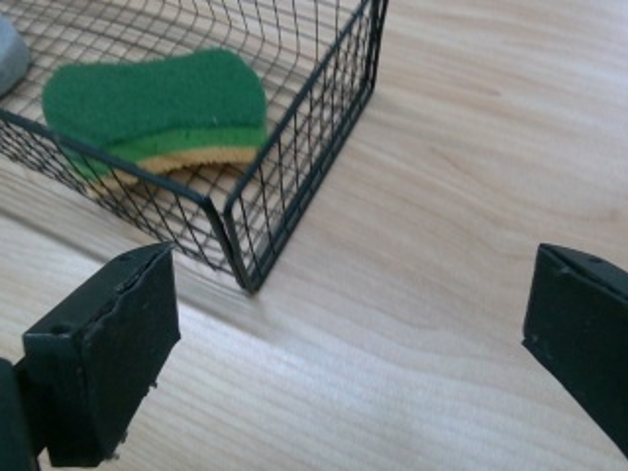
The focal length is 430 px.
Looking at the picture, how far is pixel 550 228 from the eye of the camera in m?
0.209

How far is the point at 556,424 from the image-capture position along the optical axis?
0.168m

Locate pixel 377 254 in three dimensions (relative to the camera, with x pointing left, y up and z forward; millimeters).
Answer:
(-30, -9, 203)

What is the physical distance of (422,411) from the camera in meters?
0.170

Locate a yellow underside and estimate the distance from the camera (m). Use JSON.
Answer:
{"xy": [201, 159], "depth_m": 0.204}

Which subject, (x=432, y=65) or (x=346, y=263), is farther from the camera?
(x=432, y=65)

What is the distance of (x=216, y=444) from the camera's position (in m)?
0.166

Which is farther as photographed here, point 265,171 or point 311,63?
point 311,63

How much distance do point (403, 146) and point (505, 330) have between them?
108mm

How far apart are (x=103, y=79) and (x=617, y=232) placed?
0.259m

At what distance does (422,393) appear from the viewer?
0.173 metres

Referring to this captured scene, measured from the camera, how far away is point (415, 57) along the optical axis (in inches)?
10.49

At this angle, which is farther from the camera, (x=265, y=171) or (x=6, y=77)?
(x=6, y=77)

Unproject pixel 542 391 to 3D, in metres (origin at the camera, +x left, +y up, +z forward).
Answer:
(-0.094, -0.064, 0.173)

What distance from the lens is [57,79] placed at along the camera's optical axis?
19.5 centimetres

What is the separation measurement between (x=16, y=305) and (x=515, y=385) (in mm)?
222

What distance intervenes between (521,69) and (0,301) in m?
0.310

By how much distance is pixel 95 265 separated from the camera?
202mm
